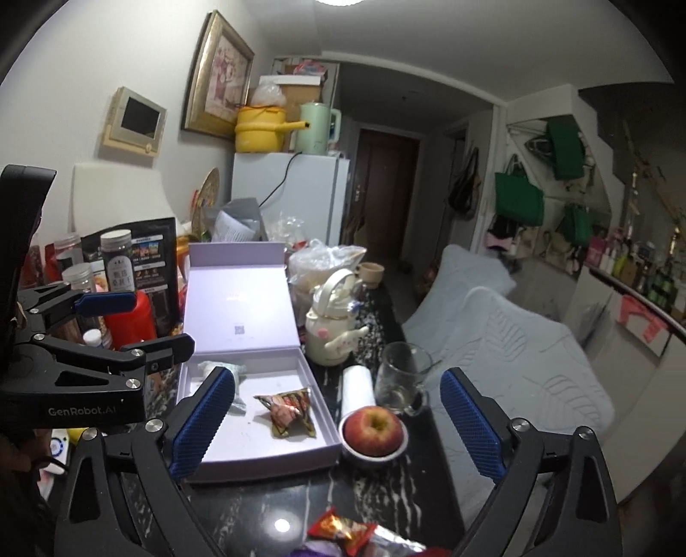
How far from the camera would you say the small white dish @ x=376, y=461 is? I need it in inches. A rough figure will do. 11 in
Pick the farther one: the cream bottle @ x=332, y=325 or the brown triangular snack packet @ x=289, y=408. the cream bottle
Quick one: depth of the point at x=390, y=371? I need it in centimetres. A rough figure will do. 39 cm
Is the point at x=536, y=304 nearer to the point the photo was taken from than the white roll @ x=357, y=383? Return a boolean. false
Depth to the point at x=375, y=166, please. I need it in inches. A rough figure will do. 139 in
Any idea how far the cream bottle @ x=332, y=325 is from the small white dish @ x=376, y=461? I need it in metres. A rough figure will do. 0.26 m
